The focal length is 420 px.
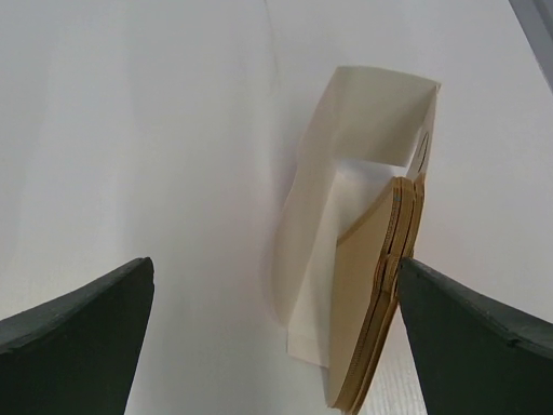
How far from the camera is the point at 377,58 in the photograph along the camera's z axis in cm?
38.2

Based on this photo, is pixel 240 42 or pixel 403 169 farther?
pixel 240 42

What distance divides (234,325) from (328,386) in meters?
0.08

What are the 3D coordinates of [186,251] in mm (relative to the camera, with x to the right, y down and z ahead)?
(-70, 34, 328)

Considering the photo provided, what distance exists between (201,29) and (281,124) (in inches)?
5.56

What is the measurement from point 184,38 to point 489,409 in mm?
414

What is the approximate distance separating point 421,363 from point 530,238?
230 millimetres

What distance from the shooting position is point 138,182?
0.36 metres

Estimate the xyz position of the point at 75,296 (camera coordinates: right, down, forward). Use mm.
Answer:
(-51, 23, 106)

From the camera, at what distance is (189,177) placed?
0.35 m

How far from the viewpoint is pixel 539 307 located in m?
0.28

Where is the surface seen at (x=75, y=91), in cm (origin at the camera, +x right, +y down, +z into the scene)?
(-19.3, -11.1, 40.6)

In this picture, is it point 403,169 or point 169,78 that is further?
point 169,78

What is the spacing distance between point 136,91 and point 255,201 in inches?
6.50

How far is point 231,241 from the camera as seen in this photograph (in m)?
0.33

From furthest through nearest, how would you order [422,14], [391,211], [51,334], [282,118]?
[422,14], [282,118], [391,211], [51,334]

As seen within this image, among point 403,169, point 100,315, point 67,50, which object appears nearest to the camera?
point 100,315

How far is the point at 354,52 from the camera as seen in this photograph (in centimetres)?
38.8

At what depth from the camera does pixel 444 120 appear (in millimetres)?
350

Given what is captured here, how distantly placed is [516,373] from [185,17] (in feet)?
1.44

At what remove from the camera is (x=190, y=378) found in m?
0.29

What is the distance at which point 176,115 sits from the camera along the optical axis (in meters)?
0.38

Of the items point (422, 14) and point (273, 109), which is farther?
point (422, 14)
